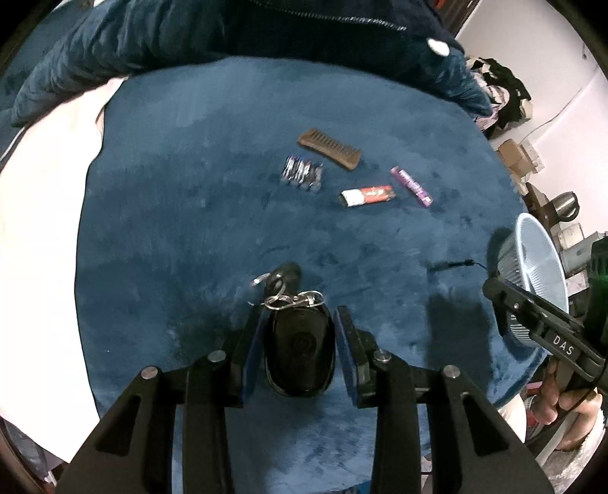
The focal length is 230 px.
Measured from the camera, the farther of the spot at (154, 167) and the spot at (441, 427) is the spot at (154, 167).
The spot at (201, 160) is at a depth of 10.5 inches.
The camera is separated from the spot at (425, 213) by 12.1 inches.
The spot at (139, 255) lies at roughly 8.0 inches from the camera.
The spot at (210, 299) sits 8.0 inches from the camera.
